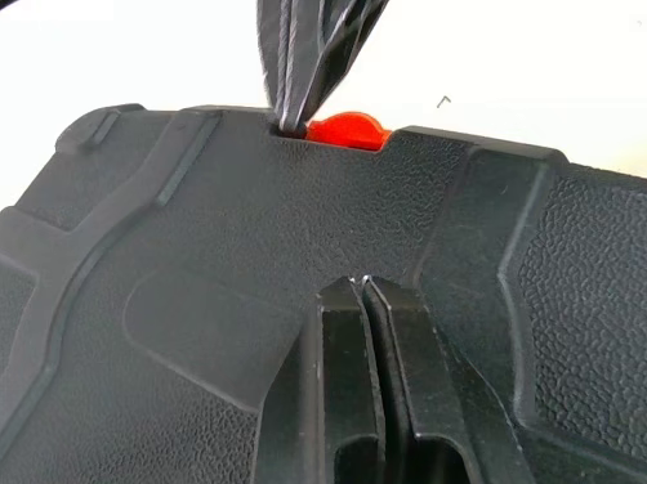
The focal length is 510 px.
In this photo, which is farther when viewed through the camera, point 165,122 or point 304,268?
point 165,122

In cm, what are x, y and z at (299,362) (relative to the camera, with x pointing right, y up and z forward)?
(-0.3, -1.7, 7.1)

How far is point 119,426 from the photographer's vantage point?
11.1cm

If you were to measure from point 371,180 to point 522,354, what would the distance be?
0.170 feet

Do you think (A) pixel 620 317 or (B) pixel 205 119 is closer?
(A) pixel 620 317

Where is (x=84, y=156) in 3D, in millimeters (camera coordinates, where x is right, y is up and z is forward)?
(-79, 28, 168)

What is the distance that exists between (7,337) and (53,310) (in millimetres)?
20

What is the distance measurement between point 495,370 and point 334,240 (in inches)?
1.75

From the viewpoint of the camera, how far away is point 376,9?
0.127m

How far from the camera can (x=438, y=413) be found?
0.061 m

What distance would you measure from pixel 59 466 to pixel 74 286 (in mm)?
47

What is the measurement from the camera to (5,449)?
12.1cm

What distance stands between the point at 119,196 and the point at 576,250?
12.2 centimetres

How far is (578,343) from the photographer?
9.2 cm

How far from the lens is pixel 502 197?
4.31 inches

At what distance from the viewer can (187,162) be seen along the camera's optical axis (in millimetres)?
146

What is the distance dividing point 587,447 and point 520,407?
0.47 inches

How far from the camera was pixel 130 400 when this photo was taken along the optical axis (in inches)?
4.45

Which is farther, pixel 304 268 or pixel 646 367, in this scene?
pixel 304 268

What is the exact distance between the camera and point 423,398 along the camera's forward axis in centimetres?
6.3

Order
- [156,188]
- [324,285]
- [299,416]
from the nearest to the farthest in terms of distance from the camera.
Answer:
1. [299,416]
2. [324,285]
3. [156,188]

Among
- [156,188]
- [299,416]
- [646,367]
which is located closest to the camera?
[299,416]

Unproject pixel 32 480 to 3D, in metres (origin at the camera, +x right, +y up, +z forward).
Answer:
(-0.068, -0.056, 0.114)
